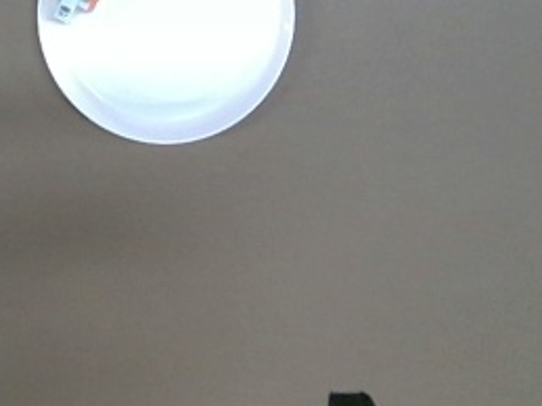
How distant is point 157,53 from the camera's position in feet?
1.918

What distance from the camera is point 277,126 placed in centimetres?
61.2

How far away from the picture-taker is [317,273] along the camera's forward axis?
64.4cm

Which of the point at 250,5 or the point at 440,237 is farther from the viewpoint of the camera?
the point at 440,237

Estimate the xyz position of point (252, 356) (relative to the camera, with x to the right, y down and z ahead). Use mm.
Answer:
(-17, 120, 657)

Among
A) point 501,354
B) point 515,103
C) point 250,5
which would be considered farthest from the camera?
point 501,354

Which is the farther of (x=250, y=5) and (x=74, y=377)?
(x=74, y=377)

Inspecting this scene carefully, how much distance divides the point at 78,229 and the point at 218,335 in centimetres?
13.8

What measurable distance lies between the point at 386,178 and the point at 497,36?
13.1 cm

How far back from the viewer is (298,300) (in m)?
0.648

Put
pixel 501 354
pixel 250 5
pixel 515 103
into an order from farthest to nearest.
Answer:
1. pixel 501 354
2. pixel 515 103
3. pixel 250 5

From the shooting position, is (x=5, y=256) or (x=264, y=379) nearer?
(x=5, y=256)

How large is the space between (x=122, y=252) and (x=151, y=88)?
0.425 feet

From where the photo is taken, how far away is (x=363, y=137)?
621mm

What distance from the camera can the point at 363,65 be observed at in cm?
60.7

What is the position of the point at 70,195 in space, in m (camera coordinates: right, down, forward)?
(-0.153, -0.005, 0.609)

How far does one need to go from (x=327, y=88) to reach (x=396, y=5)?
0.078m

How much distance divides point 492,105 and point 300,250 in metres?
0.178

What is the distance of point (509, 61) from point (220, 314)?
287 millimetres

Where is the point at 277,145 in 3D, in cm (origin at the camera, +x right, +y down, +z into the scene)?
(0.4, -4.4, 61.5)

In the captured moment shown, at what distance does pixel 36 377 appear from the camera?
64.3 cm

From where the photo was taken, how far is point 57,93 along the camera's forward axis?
58.8 cm

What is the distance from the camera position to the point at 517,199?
0.645m
